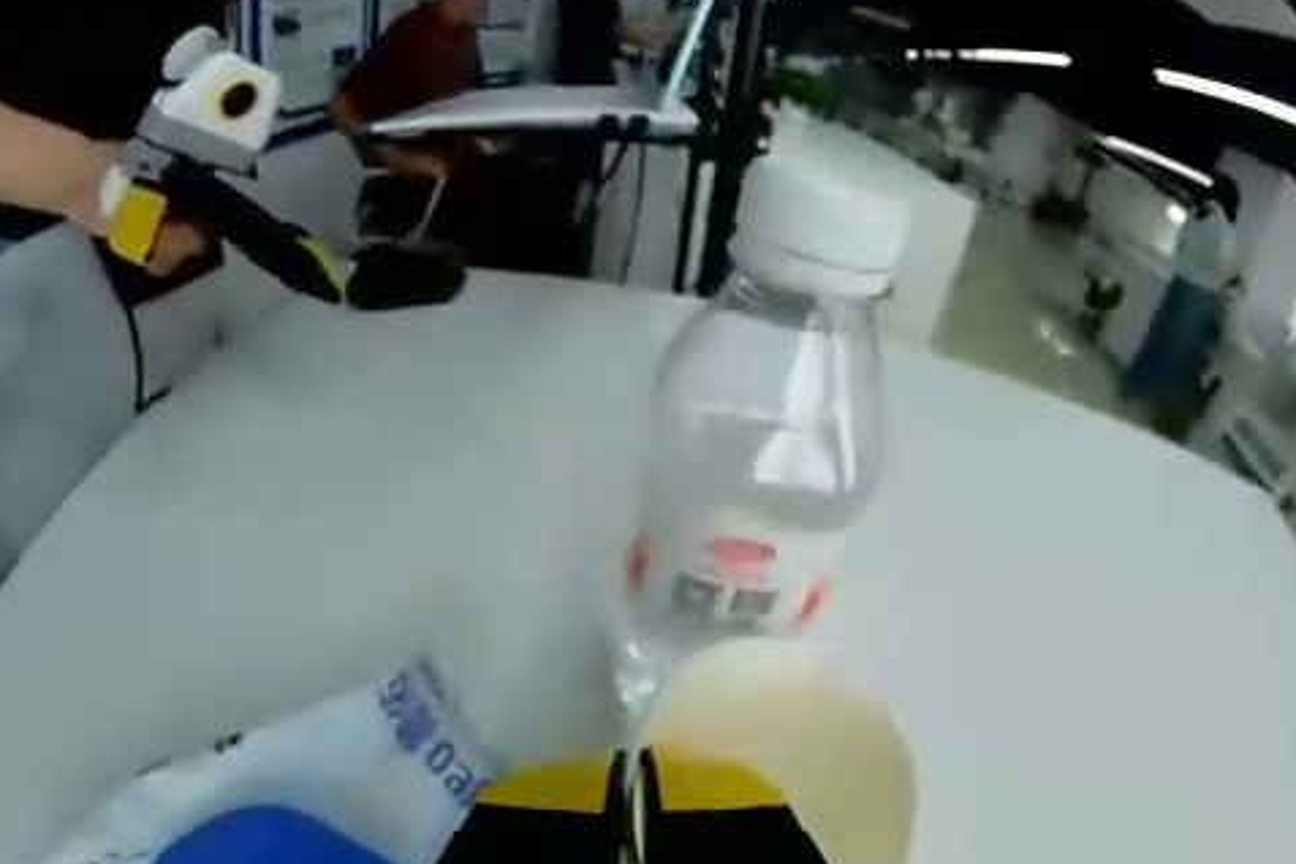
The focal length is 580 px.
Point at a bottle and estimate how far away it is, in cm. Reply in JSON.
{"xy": [762, 444], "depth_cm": 10.9}
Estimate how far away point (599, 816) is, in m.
0.085
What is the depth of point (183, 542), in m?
0.228
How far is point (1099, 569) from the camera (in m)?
0.275
